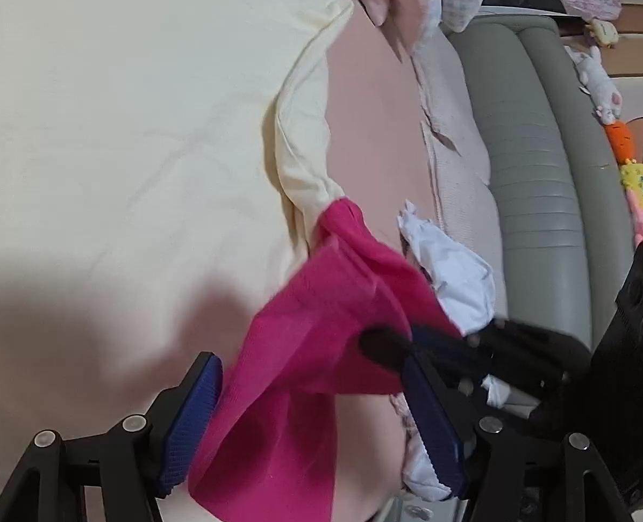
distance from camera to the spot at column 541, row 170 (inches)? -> approx. 33.2 inches
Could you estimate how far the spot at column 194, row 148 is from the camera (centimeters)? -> approx. 17.4 centimeters
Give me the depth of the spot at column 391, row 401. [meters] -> approx. 0.352 meters
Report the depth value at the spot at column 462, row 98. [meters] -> approx. 0.872 meters
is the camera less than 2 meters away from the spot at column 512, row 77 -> yes
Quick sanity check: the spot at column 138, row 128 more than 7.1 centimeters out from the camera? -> yes
